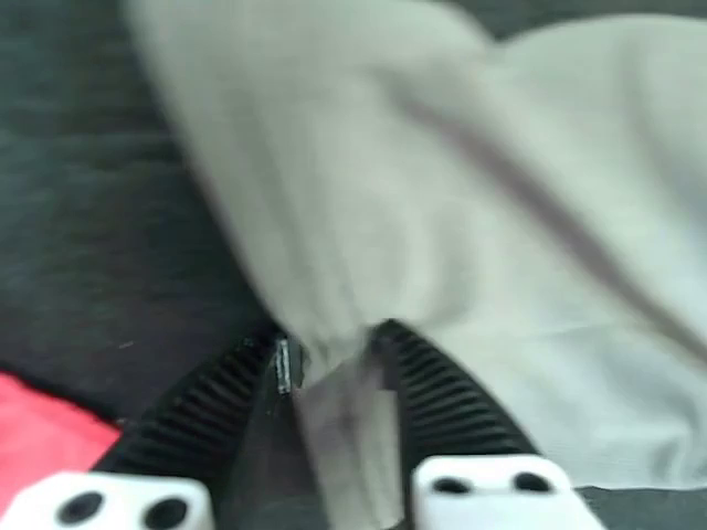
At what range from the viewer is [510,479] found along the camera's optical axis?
76 mm

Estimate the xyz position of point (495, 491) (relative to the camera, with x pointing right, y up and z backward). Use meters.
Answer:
(0.023, -0.034, -0.074)

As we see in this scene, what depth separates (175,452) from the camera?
3.28 inches

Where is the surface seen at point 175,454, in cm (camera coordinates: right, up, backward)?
(-2.7, -3.2, -8.3)

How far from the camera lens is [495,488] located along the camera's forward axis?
74mm

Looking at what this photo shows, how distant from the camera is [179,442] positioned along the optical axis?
0.09 m

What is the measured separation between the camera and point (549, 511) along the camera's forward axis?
7.1cm

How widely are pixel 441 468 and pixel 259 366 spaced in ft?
0.15

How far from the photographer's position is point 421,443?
8.6cm

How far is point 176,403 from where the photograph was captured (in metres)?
0.09

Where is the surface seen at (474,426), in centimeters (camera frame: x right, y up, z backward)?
(2.4, -3.0, -8.9)

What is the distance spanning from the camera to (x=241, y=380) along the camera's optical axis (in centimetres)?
10.3

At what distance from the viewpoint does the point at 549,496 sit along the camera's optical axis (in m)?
0.07
